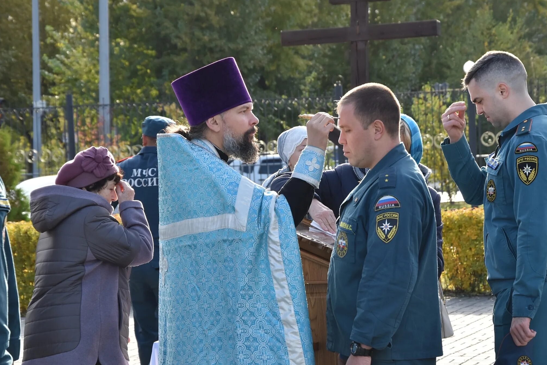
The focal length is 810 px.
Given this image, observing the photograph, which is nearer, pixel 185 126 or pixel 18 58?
pixel 185 126

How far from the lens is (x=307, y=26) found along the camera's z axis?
108ft

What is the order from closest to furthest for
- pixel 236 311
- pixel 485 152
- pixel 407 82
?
pixel 236 311, pixel 485 152, pixel 407 82

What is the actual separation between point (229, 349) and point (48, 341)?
115 cm

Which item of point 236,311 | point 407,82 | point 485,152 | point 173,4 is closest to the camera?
point 236,311

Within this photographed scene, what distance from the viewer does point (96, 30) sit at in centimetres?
2897

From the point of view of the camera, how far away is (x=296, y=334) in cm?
324

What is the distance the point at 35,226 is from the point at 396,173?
1.91 meters

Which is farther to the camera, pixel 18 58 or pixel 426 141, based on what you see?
pixel 18 58

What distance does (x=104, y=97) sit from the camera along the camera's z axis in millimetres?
17700

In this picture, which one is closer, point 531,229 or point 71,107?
point 531,229

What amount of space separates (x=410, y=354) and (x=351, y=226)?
21.8 inches

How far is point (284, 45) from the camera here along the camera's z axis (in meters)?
10.4

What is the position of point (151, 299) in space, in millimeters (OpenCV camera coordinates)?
(-953, 911, 6380)

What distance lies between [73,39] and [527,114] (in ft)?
97.2

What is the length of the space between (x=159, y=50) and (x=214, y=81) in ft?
85.5

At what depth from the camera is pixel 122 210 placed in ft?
14.5

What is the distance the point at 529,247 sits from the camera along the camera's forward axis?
10.7ft

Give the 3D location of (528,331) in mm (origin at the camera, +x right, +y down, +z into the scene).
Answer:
(1021, 598, 3228)

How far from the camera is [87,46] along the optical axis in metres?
29.9

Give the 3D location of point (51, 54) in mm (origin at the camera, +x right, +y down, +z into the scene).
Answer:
(-11009, -6358, 40585)

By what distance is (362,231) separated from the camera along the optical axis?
3.26 m

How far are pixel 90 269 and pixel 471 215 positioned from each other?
6.68 meters
